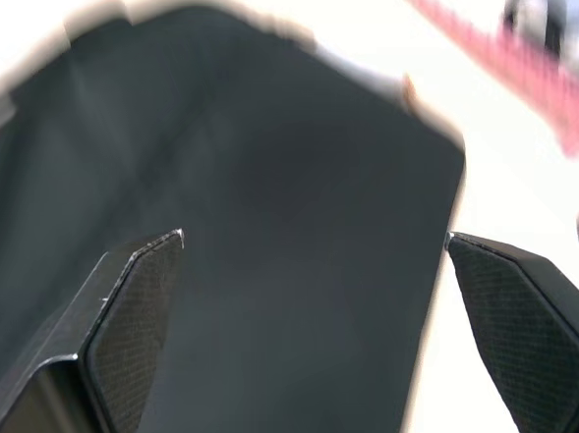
At what distance from the camera does point (x=151, y=282) appear? Answer: approximately 0.08 meters
Which is the more distant of point (x=146, y=269) and point (x=396, y=94)? Answer: point (x=396, y=94)
Pick the farther one: point (x=28, y=147) or point (x=117, y=354). Answer: point (x=28, y=147)
